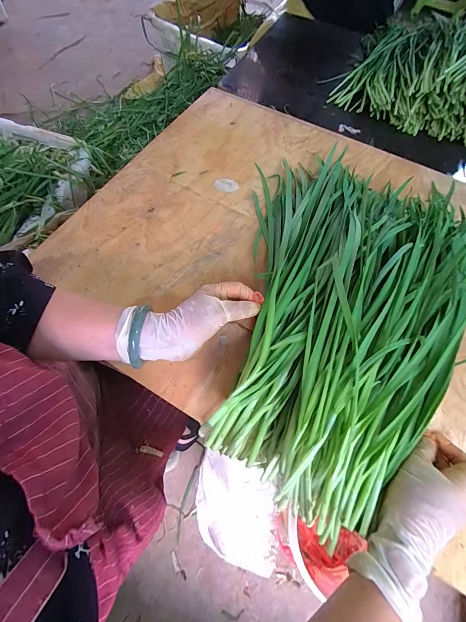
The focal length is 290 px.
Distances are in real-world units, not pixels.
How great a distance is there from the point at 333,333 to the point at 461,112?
0.640 m

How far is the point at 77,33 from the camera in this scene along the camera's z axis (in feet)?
4.683

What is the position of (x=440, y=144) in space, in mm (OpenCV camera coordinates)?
(471, -387, 627)

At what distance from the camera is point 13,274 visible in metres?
0.278

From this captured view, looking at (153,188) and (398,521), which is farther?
(153,188)

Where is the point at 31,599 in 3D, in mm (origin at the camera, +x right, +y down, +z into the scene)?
(-104, 144, 170)

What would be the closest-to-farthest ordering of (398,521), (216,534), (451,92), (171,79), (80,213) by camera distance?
1. (398,521)
2. (80,213)
3. (451,92)
4. (216,534)
5. (171,79)

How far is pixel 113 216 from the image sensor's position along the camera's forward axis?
0.459 m

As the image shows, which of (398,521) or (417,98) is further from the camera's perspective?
(417,98)

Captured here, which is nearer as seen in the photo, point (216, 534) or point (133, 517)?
point (133, 517)

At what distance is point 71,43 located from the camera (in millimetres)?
1459

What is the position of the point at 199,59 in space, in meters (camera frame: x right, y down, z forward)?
(-0.124, -0.916, 0.924)

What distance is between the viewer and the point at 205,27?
4.093 feet

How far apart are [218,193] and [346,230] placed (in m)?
0.235

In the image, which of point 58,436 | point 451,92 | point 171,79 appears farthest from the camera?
point 171,79

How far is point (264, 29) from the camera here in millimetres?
839

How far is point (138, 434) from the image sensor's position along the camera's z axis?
39.0 cm

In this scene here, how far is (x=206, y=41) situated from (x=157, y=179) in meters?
0.850

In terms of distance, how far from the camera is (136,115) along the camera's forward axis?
0.940m

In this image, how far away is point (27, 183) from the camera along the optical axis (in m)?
0.625

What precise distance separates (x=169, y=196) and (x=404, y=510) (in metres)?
0.500

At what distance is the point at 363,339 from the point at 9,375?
1.031 ft

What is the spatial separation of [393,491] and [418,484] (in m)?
0.024
